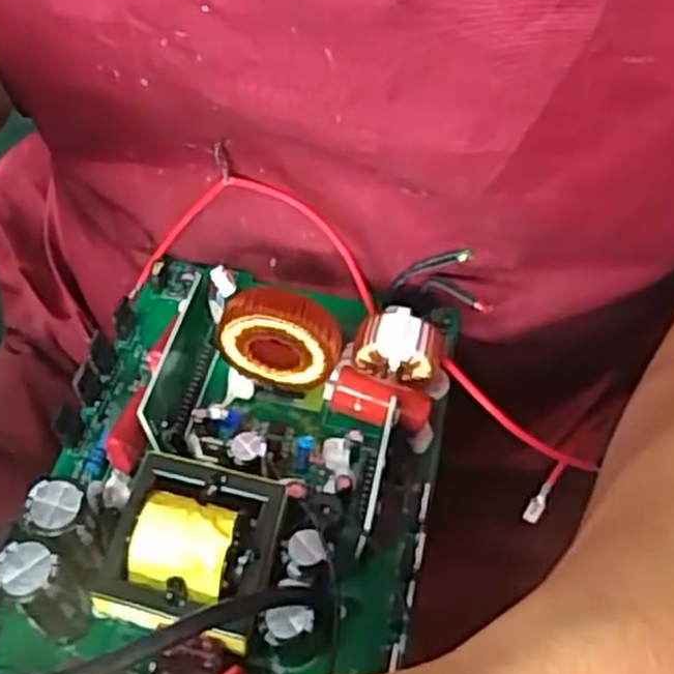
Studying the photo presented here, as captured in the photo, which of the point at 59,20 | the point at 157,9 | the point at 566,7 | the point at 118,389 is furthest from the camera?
the point at 118,389

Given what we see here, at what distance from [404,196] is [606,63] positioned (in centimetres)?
8.9

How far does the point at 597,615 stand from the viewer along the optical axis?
0.161 metres

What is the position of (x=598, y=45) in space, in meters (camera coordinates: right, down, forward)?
(0.060, -0.068, 0.184)

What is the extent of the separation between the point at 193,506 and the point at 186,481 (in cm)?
1.1

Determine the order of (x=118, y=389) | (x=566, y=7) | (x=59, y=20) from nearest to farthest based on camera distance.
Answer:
(x=566, y=7) → (x=59, y=20) → (x=118, y=389)

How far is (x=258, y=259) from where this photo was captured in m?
0.318

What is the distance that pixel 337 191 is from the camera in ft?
0.918

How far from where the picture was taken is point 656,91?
20.2 cm

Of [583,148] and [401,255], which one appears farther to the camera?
[401,255]

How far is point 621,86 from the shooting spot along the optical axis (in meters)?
0.199

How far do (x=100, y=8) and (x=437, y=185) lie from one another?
114mm

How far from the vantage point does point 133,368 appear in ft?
0.983

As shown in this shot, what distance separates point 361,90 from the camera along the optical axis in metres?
0.213

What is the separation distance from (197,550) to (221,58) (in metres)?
0.138

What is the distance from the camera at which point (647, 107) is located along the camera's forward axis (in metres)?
0.207

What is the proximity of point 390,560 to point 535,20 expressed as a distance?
0.537 ft

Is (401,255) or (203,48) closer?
(203,48)

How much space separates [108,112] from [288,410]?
0.420ft

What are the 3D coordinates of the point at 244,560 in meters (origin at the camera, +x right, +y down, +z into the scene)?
(-0.027, 0.063, 0.229)

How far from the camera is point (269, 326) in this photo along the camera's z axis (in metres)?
0.261

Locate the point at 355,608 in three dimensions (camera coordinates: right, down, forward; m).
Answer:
(0.005, 0.082, 0.250)

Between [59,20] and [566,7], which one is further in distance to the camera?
[59,20]
